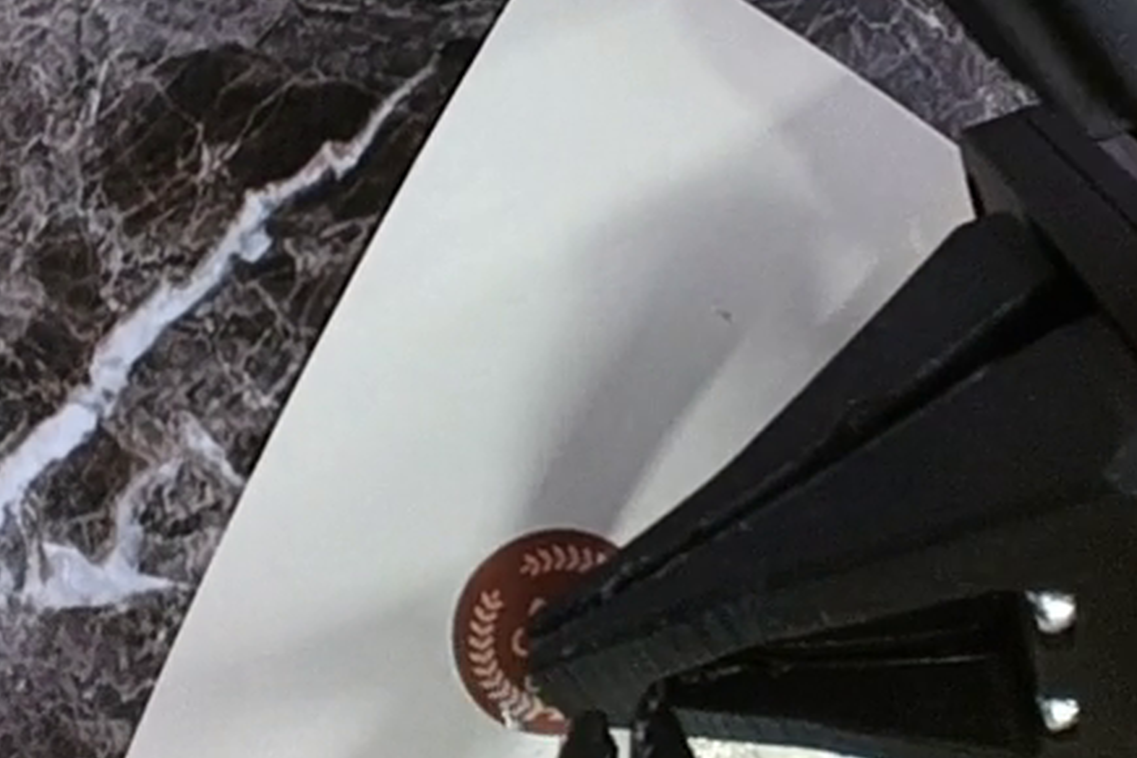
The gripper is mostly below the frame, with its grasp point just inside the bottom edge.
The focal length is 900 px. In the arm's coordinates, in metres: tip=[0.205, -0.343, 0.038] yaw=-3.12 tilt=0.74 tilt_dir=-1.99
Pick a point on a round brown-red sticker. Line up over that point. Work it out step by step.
Round brown-red sticker: at (531, 571)
Spot straight below the gripper: (559, 696)
Gap right in the picture ≈ -0.005 m
Gap up in the picture ≈ 0.019 m
Picture right, in the arm's axes = (cos(yaw), sin(yaw)) = (cos(-3.12), sin(-3.12)) = (-1.000, -0.022)
Picture up, in the arm's axes = (-sin(yaw), cos(yaw)) = (0.022, -1.000)
Move = gap right · picture right + gap up · picture up = -0.005 · (-1.000, -0.022) + 0.019 · (0.022, -1.000) = (0.005, -0.019) m
Goal = tip + move = (0.205, -0.343) + (0.005, -0.019) = (0.210, -0.362) m
Length of the move = √(0.005² + (-0.019)²) = 0.01965 m
Lined up before the move (within 0.02 m)? 0.01965 < 0.02, so yes
